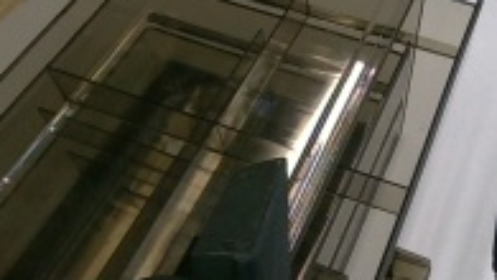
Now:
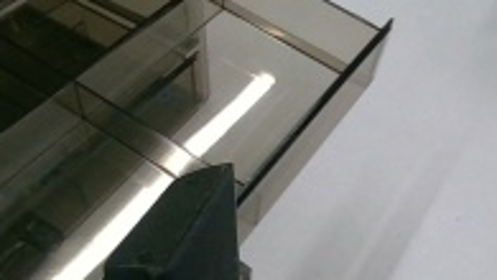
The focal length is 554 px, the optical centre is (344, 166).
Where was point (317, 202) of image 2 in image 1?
out of view
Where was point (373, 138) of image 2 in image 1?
out of view
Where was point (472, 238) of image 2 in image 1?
out of view
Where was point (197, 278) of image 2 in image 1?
on the gripper
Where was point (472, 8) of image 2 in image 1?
out of view
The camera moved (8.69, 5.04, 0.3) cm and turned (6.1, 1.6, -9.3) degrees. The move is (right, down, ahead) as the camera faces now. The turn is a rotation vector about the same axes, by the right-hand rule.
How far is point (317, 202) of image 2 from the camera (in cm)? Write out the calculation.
Match in image 1: out of view, so can't triangulate
Depth ≈ 25.3 cm
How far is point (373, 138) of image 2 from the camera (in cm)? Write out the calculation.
Match in image 1: out of view, so can't triangulate
Depth ≈ 28.2 cm
